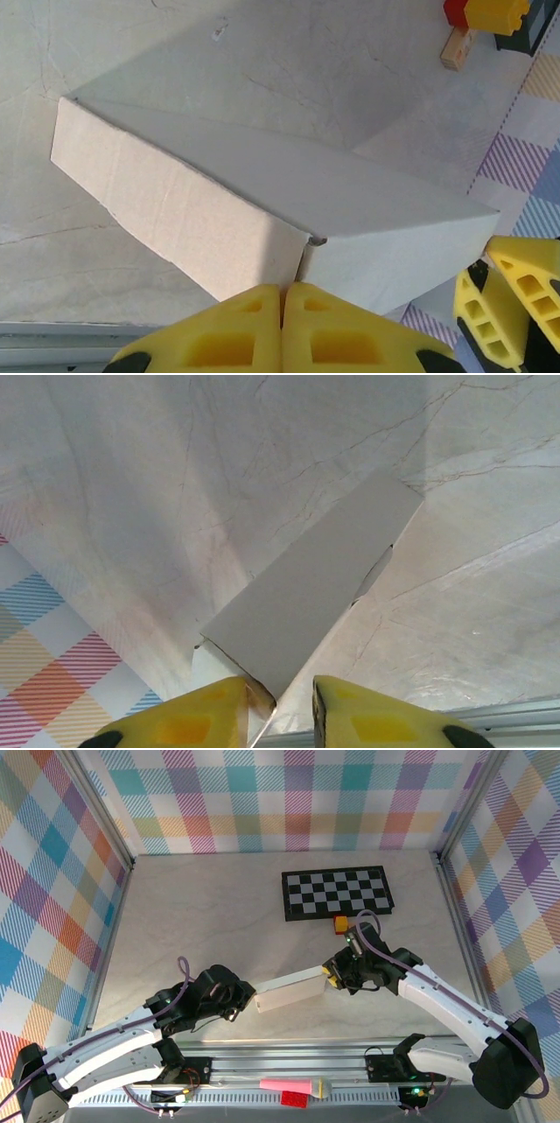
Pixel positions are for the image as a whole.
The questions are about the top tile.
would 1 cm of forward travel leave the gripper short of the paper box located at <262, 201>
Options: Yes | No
Yes
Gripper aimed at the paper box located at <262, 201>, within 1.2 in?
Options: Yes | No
Yes
